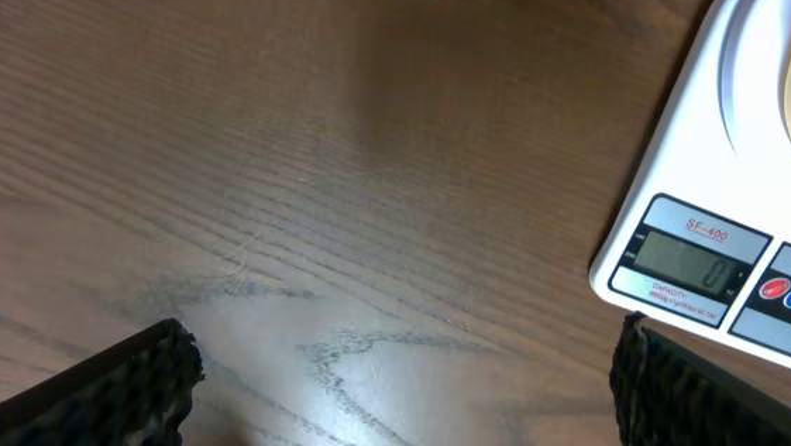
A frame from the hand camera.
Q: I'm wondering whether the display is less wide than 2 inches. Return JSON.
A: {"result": true}
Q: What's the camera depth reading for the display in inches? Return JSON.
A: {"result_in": 9.1}
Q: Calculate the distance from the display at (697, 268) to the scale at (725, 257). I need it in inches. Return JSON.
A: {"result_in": 0.6}
